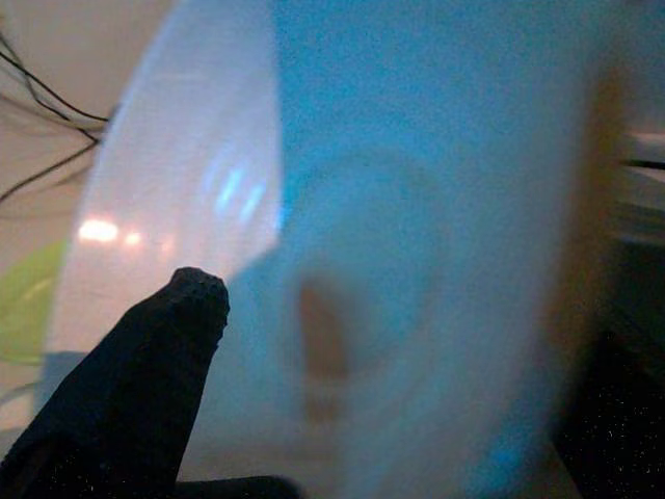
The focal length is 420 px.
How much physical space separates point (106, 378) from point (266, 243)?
10.1cm

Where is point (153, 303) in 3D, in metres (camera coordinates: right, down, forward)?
(-0.035, 0.011, 0.082)

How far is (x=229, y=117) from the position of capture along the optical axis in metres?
0.161

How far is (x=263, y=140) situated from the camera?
160 millimetres

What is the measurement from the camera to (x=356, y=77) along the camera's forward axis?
129 mm

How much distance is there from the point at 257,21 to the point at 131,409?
129mm

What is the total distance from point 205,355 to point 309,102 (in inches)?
3.68

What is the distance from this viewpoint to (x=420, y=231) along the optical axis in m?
0.124

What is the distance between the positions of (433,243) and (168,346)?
7.7cm

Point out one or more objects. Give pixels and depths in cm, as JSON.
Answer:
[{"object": "bowl", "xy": [395, 238], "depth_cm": 13.0}]

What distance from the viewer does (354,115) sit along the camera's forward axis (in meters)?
0.135

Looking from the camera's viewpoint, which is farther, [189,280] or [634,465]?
[189,280]

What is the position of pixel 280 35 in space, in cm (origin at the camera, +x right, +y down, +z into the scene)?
(-1.7, -7.2, 14.1)

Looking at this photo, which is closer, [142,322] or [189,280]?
[142,322]

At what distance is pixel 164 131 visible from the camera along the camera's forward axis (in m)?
0.162

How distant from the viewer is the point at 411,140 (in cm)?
12.3

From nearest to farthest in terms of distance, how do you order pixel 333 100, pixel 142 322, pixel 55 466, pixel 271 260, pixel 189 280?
pixel 55 466
pixel 142 322
pixel 189 280
pixel 333 100
pixel 271 260

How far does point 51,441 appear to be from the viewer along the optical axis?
0.187 ft
